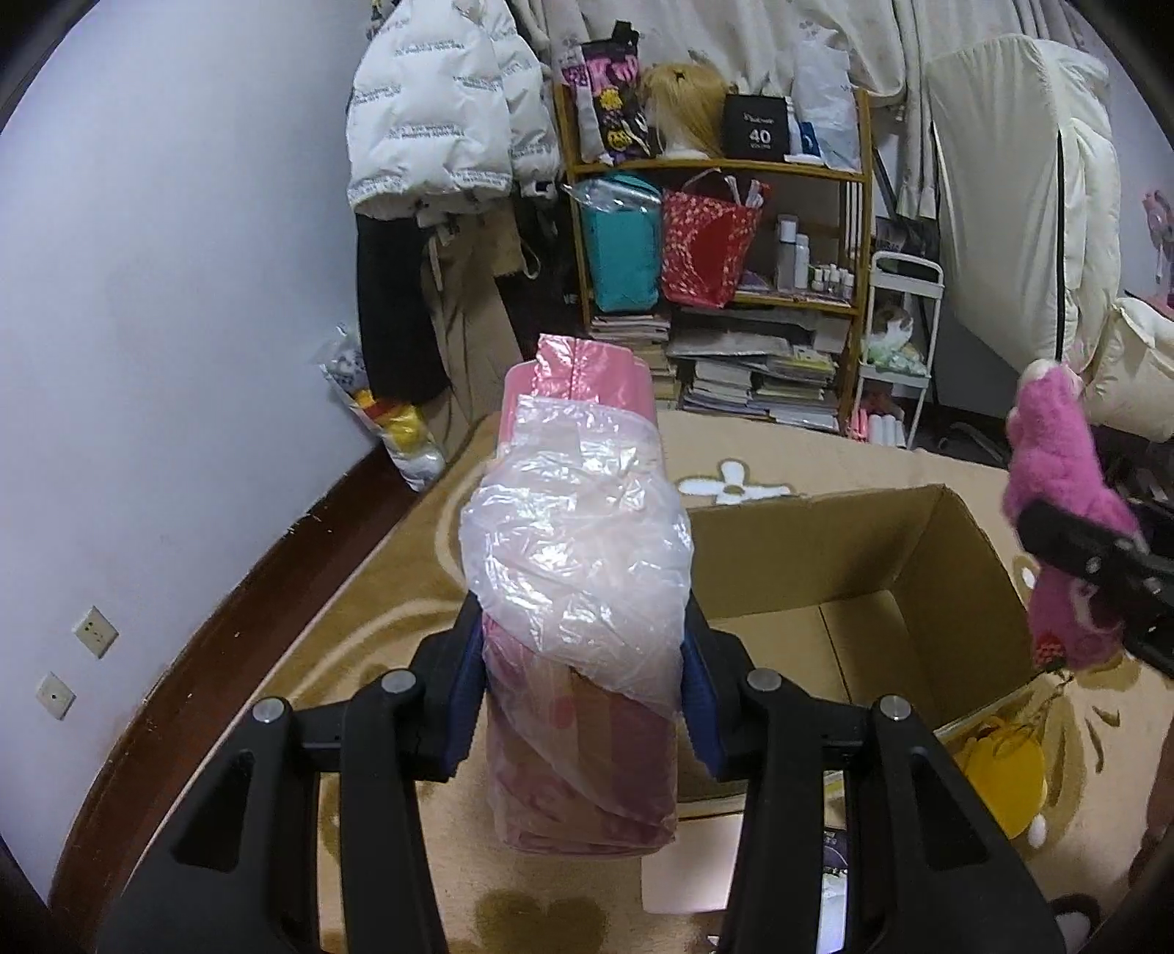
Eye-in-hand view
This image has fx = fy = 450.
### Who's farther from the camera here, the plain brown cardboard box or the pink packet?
the plain brown cardboard box

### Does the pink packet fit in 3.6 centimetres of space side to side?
nope

